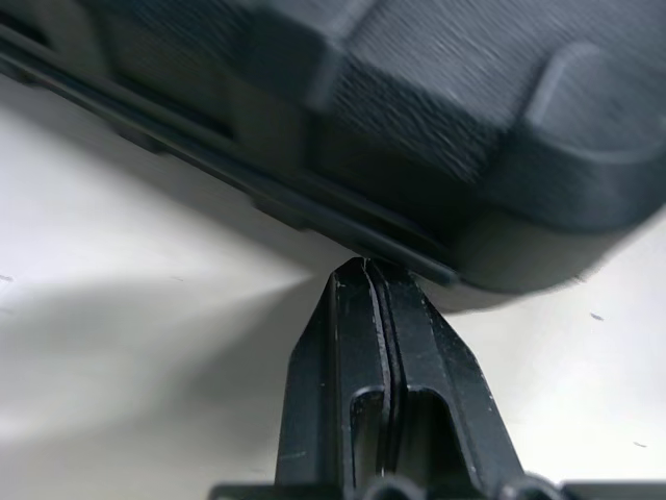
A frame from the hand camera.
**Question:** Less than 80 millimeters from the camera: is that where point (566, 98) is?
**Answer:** yep

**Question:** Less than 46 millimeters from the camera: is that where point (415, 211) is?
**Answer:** nope

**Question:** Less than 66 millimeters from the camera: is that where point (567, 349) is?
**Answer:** nope

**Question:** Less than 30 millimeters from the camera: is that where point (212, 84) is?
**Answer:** nope

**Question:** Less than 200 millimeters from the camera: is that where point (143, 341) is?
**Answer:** yep

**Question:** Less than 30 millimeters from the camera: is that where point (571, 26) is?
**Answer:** nope

